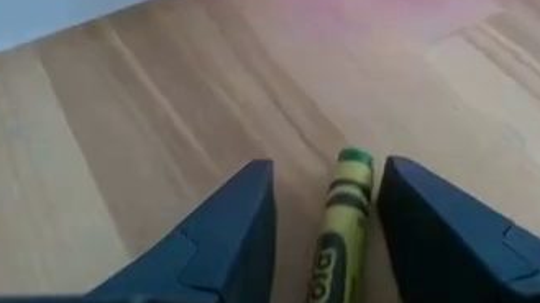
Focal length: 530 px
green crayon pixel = (338,236)
